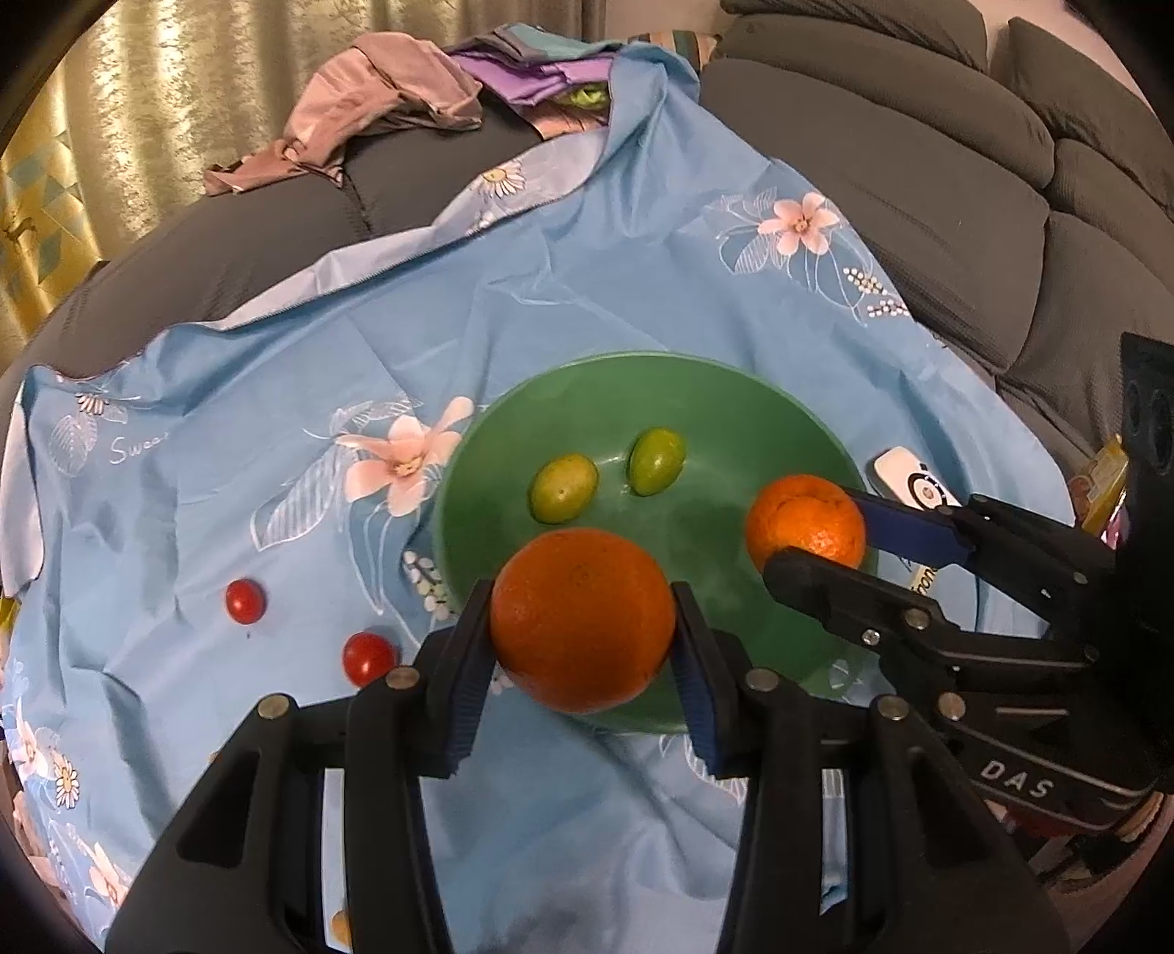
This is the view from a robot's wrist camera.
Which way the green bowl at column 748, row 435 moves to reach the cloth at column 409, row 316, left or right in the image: left.
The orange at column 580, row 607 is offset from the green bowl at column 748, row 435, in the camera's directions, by 9.8 centimetres to the left, 5.3 centimetres down and 17.0 centimetres back.
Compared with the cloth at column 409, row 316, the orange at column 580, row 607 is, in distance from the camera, closer.
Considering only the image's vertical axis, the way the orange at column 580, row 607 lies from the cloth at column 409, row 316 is down.
